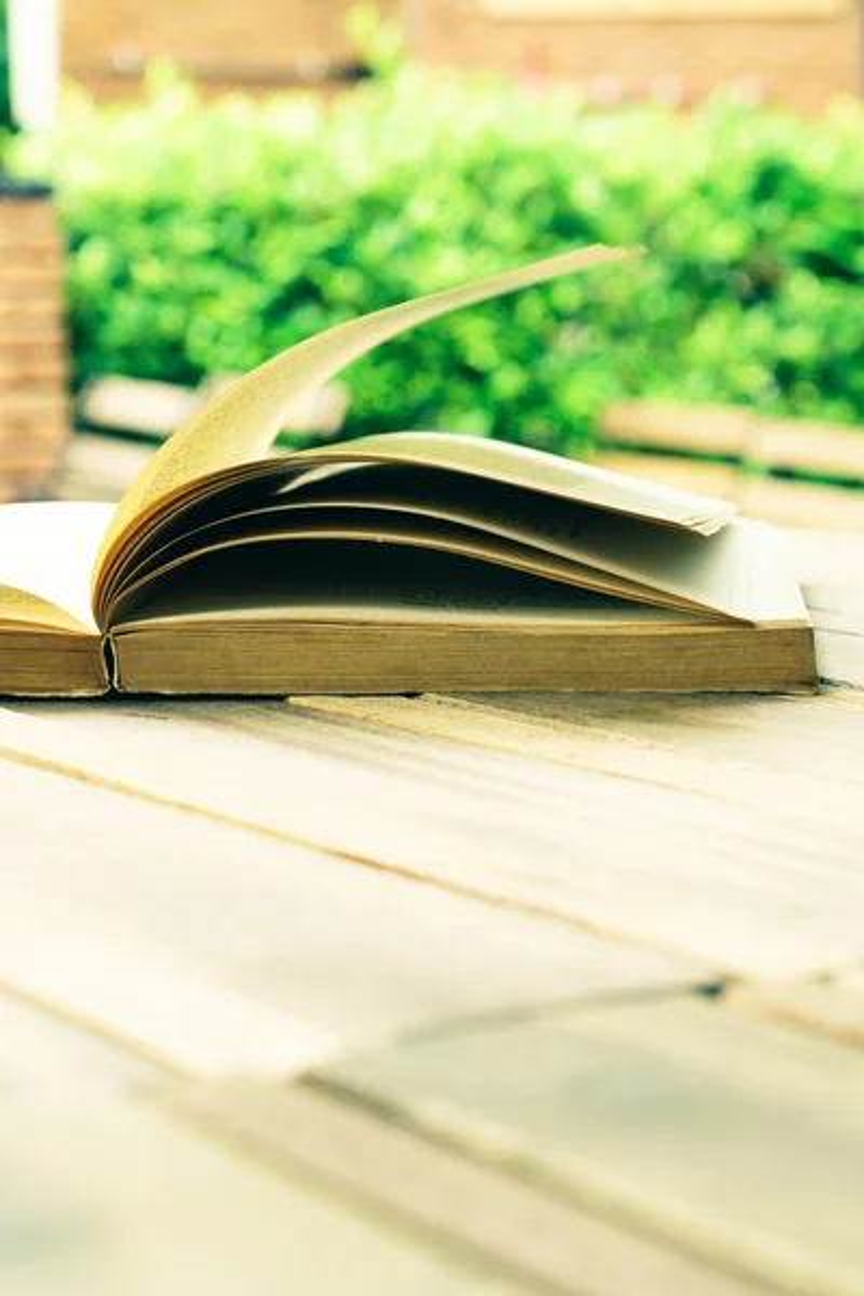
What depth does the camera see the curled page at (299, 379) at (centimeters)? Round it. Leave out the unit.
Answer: 63
